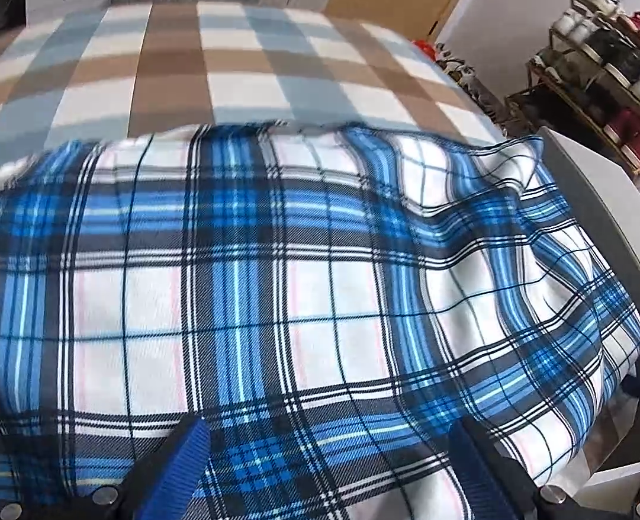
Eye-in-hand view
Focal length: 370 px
1. depth from camera for the spot at (286, 462)
Answer in metres.
0.099 metres
2. In this picture, how far from the camera is the blue plaid garment @ (222, 290)? Answer in metres.
0.123 metres
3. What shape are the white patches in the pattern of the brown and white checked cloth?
The white patches are roughly rectangular.
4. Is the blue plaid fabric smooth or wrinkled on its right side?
It is wrinkled, with loose folds on the right side.
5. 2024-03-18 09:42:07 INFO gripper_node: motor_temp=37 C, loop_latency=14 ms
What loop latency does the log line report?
The log line reports a loop latency of 14 ms.
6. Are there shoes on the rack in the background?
Yes, there are shoes on the rack in the upper right.
